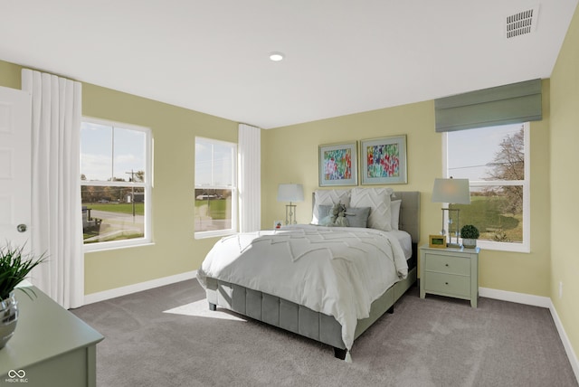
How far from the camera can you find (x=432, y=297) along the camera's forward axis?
3.64 metres

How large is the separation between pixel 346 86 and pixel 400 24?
1.31m

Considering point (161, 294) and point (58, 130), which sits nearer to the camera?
point (58, 130)

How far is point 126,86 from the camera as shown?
3.65 metres

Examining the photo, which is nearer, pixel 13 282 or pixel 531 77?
pixel 13 282

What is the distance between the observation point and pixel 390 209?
400 centimetres

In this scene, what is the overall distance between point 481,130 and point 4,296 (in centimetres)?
452

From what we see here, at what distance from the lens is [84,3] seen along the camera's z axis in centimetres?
209

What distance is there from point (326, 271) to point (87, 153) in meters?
3.18

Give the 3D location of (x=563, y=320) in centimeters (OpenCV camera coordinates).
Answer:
(232, 108, 262)

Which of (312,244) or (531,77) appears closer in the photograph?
(312,244)

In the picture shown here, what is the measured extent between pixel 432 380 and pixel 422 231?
7.83 ft

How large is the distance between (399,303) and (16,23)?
169 inches

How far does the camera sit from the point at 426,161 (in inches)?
164

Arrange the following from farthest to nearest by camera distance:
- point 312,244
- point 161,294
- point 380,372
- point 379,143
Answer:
1. point 379,143
2. point 161,294
3. point 312,244
4. point 380,372

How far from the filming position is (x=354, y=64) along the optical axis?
120 inches

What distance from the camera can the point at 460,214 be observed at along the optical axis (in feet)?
13.0

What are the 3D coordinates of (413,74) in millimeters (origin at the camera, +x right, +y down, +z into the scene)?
(1314, -1256, 3275)

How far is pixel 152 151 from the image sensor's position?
165 inches

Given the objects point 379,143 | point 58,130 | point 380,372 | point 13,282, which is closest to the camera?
point 13,282

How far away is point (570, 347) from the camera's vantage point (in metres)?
2.30

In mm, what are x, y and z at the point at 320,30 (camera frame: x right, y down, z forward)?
(244, -1275, 2422)

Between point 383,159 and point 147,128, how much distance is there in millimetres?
3300
